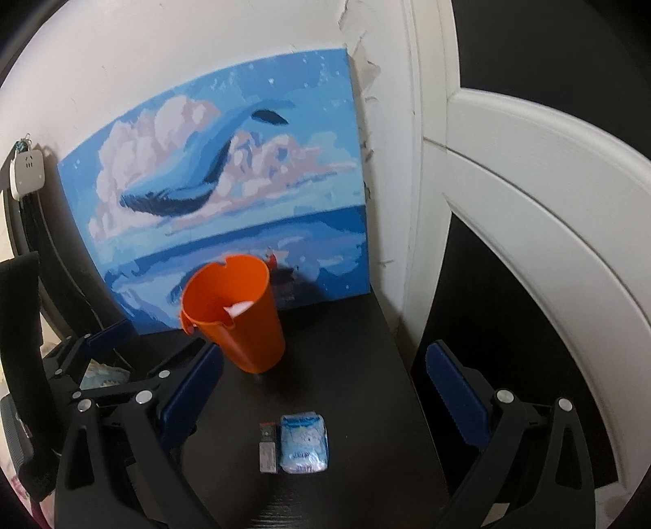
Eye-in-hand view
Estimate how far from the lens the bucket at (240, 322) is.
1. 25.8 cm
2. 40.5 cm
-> 1.
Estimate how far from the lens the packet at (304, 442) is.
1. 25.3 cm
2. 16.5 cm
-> 1.
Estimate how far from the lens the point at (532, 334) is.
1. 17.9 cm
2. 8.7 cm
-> 1.
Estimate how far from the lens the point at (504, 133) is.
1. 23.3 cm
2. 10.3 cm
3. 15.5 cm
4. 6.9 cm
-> 3.
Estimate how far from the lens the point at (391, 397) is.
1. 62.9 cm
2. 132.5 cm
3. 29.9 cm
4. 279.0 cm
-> 3.
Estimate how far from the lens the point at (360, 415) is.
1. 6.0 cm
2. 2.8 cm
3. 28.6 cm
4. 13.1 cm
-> 3.
